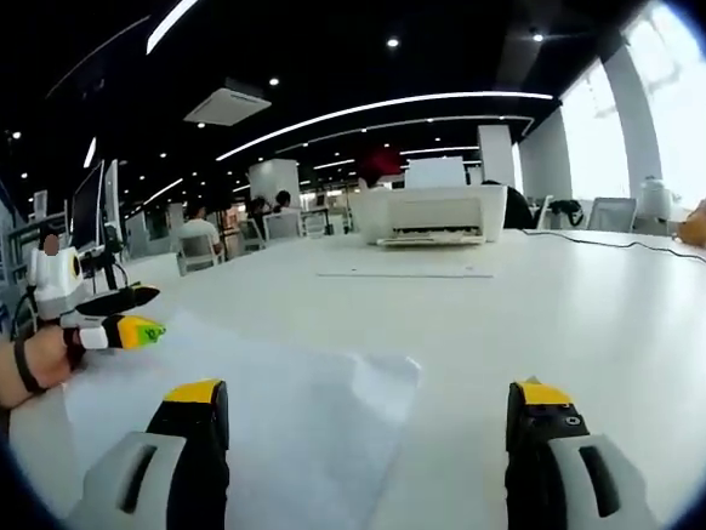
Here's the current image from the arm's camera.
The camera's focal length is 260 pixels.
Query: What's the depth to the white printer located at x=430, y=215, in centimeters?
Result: approx. 64.9 cm
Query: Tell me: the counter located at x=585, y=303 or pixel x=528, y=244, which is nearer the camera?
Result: the counter located at x=585, y=303
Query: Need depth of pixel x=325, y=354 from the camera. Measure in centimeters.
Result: approx. 19.6 cm
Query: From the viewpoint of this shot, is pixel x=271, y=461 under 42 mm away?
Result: no
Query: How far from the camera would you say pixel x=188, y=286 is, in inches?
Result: approx. 19.4 in
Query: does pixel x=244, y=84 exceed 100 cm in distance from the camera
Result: yes
